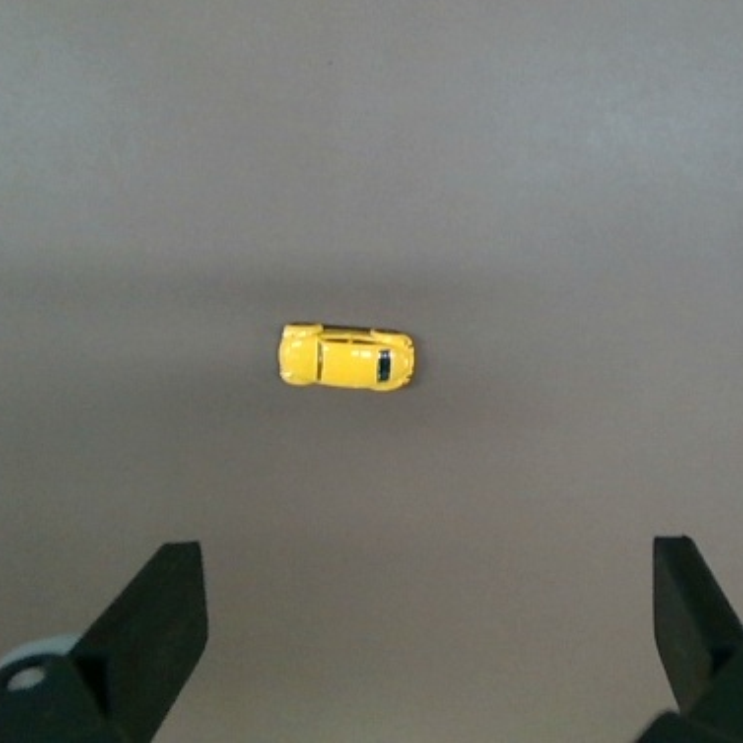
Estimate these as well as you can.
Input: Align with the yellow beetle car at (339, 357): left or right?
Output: Pretty sure it's left.
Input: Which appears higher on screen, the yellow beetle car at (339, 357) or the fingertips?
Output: The yellow beetle car at (339, 357) is higher in the camera image.
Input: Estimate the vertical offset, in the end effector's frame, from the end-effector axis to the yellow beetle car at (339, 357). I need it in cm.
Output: Go 5.1 cm down.
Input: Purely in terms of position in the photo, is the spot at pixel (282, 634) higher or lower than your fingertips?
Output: In the photo, the spot at pixel (282, 634) appears lower than the fingertips.
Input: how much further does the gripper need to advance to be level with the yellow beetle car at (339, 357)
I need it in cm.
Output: Roughly 40.6 cm ahead of the tips.
